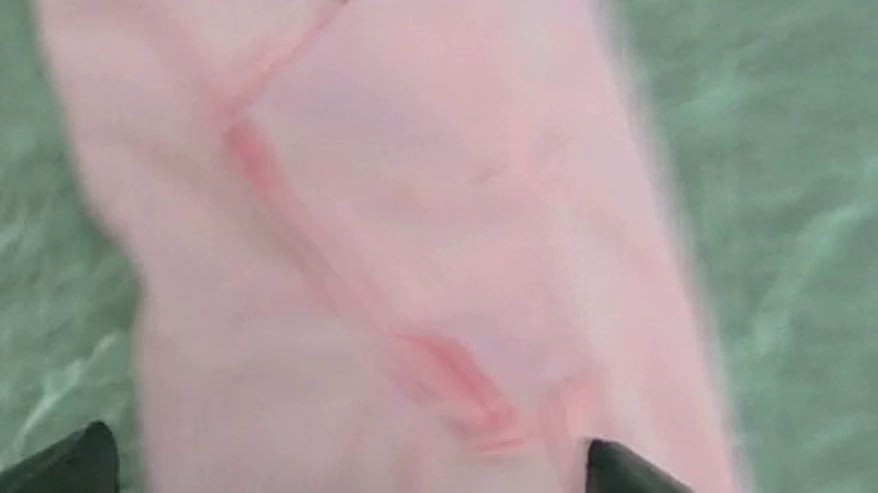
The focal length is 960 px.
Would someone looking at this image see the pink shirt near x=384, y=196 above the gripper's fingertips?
Yes

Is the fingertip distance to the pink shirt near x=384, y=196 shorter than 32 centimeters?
Yes

